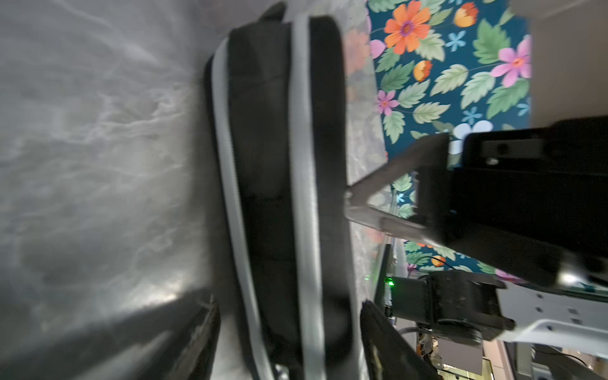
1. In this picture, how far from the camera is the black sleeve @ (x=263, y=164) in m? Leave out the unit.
0.086
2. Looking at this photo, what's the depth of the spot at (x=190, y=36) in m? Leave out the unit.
0.096
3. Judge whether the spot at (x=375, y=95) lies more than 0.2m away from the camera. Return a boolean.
true
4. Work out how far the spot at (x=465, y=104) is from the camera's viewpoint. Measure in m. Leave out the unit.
0.488
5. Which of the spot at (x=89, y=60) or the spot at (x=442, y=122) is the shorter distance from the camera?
spot at (x=89, y=60)
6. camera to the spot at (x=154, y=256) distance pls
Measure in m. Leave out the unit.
0.079
